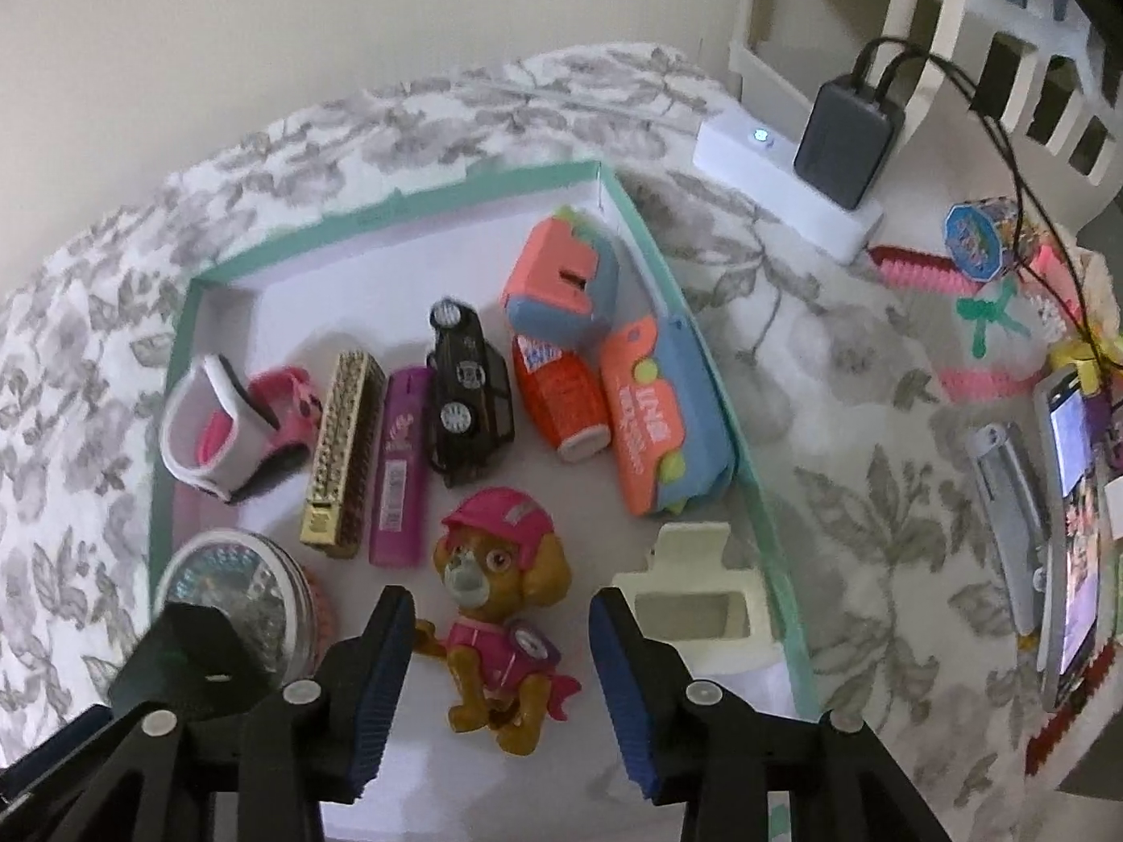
Q1. If the photo is rotated 90 degrees clockwise, which ends up farther right: the black toy car or the dog figurine?
A1. The black toy car

Q2. If the image is covered over from the bottom upward, is the black toy car hidden before the dog figurine?
A2. No

